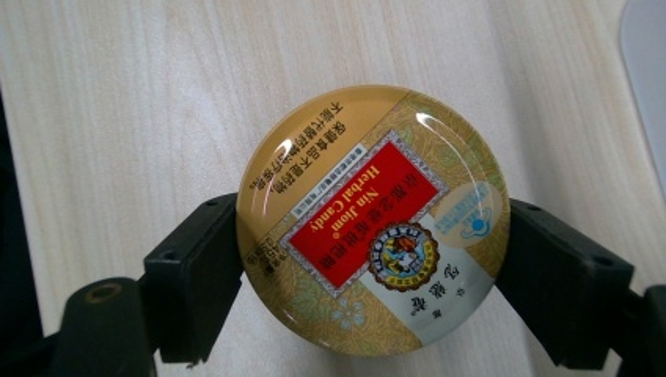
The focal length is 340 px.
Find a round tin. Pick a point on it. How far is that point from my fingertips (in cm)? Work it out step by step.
Where the fingertips would meet: pixel (359, 208), depth ≈ 11.2 cm
Round tin: pixel (373, 220), depth ≈ 8.2 cm
Forward = object depth - fingertip depth = 8.2 - 11.2 = -3.0 cm
Right of the fingertips ≈ 0.1 cm
Down from the fingertips ≈ 0.1 cm
Distance = √(forward² + right² + down²) = √((-3.0)² + 0.1² + 0.1²) = 3.0 cm
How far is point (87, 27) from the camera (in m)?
0.131
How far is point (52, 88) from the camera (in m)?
0.130
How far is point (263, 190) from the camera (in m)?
0.083
